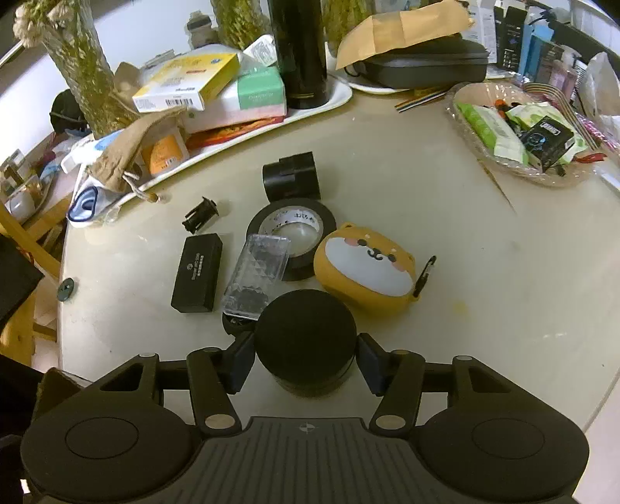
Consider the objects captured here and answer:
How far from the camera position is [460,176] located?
0.266 meters

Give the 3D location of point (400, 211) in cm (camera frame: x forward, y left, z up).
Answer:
(25.0, -8.4, 5.2)

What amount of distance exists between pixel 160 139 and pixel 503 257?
1.190 ft

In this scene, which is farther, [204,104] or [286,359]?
[204,104]

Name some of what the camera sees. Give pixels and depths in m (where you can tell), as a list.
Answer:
- small black plug (200, 214): 0.255 m
- black cylinder (293, 176): 0.236 m
- dog-faced orange case (366, 266): 0.173 m
- clear plastic case (258, 277)
- black tape roll (293, 229): 0.245 m
- flat black box (198, 273): 0.221 m

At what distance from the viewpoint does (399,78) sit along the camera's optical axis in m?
0.318

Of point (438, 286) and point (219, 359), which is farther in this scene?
point (438, 286)

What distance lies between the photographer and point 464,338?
0.606ft

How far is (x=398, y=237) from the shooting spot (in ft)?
0.773

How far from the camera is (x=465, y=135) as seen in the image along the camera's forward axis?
28.8 cm

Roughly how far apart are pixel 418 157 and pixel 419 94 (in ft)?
0.531

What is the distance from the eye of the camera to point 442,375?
0.265ft

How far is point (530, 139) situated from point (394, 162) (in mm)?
182

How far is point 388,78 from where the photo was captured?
12.72 inches

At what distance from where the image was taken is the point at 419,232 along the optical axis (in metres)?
0.236

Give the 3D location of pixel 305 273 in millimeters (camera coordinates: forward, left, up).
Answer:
(219, 1, -3)

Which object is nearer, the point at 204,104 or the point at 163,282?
the point at 163,282

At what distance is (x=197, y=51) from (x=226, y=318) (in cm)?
41.3
